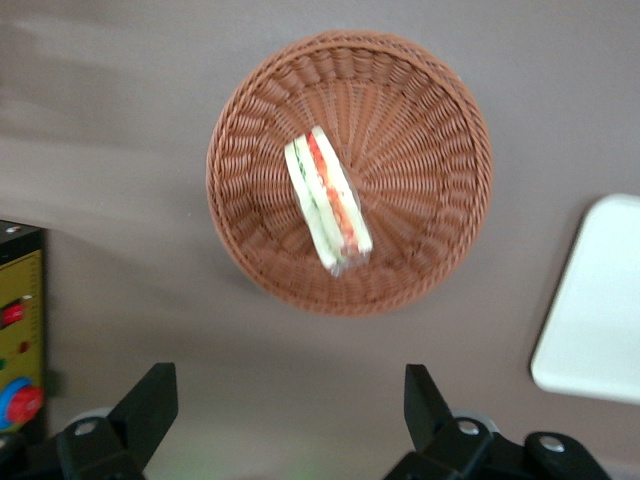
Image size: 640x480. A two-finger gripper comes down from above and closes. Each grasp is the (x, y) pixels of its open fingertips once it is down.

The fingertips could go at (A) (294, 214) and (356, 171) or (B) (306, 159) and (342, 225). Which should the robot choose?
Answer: A

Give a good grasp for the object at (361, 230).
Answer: [[293, 216], [361, 178]]

